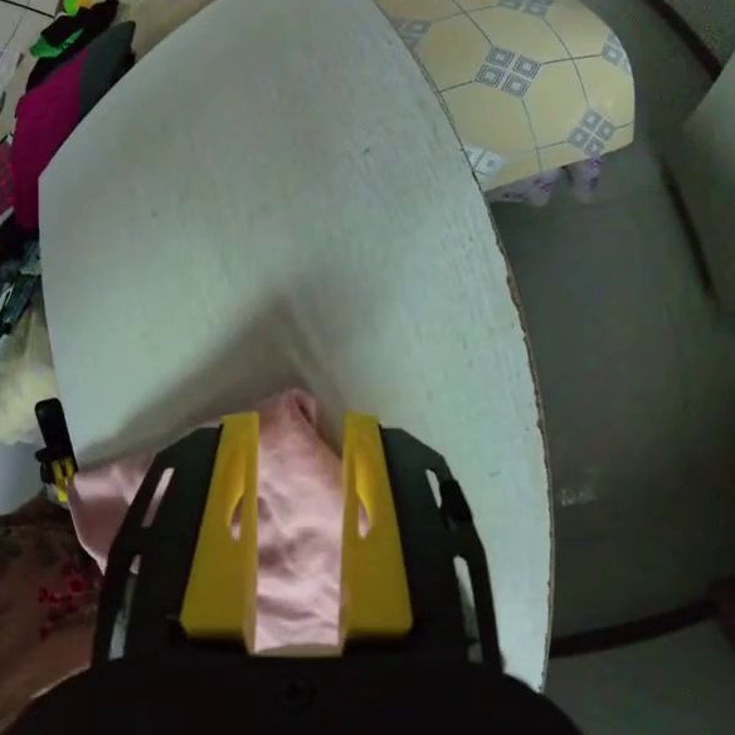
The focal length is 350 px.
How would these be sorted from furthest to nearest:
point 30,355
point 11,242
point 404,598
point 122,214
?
point 30,355, point 11,242, point 122,214, point 404,598

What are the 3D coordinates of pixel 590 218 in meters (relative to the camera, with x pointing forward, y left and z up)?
(0.807, -0.591, 0.398)

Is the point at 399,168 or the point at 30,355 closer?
the point at 399,168

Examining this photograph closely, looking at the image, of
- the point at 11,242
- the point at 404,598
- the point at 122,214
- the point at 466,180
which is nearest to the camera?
the point at 404,598

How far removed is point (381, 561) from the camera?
0.07 meters

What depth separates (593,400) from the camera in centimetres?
84.1

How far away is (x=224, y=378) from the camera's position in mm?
208

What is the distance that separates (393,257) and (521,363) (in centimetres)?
7.9

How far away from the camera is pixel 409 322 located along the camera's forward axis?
17.7 cm

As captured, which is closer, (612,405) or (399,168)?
(399,168)

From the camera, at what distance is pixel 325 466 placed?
181mm

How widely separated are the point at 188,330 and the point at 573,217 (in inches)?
38.12

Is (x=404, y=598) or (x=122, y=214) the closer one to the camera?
(x=404, y=598)

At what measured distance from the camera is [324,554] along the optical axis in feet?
0.60

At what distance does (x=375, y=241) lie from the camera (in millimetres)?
178

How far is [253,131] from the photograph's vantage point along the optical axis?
189mm

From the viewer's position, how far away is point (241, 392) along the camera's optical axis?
0.674 feet

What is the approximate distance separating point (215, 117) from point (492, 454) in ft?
0.87

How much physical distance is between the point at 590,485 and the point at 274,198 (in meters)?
1.02

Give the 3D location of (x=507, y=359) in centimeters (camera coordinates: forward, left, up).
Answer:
(16.3, -6.6, 0.5)

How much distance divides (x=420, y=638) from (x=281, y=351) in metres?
0.17

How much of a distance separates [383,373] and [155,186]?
214 millimetres

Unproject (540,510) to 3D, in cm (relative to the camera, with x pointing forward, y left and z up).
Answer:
(16.1, -9.0, -6.8)
